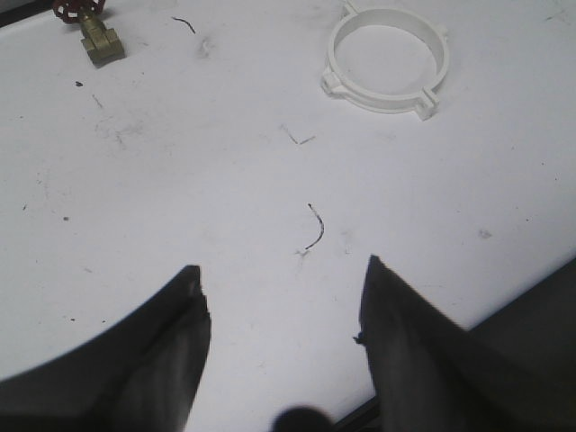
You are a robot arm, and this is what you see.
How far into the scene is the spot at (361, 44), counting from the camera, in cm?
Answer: I'd say 46.2 cm.
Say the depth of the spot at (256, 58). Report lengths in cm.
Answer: Somewhere near 45.2 cm.
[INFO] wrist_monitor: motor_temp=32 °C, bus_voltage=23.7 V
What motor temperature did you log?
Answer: The logged motor temperature is 32 °C.
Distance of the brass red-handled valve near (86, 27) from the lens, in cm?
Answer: 43.2 cm.
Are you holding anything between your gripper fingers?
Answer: No, nothing is held.
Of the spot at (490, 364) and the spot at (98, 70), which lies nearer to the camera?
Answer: The spot at (490, 364), by the look of it.
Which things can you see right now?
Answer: I see a white ring with small tabs, a brass valve with a dark red handle, a marked white surface and my dark gripper fingers.
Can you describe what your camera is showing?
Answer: My wrist camera looks down on a scuffed white surface with a white plastic ring at the upper right, a brass fitting with a dark red handle at the upper left, and two dark gripper fingers at the bottom.
